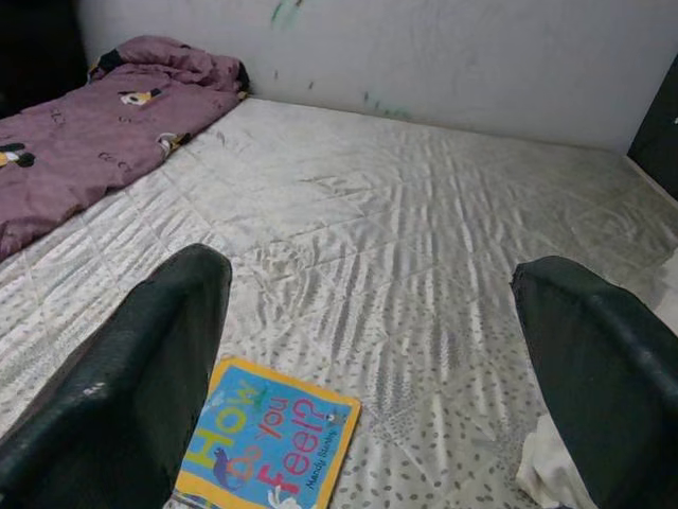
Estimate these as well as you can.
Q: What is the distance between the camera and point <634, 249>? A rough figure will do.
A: Around 85 centimeters
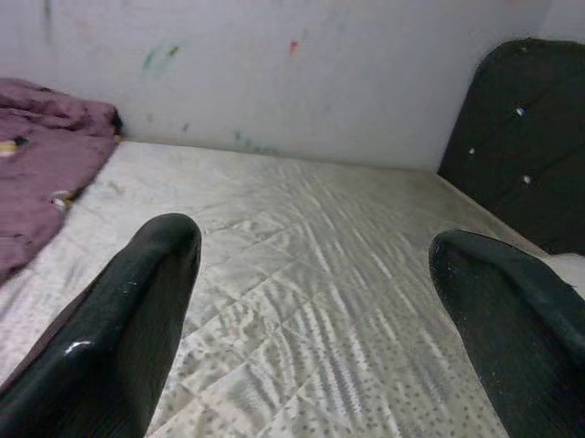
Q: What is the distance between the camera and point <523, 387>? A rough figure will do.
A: Around 7 centimeters
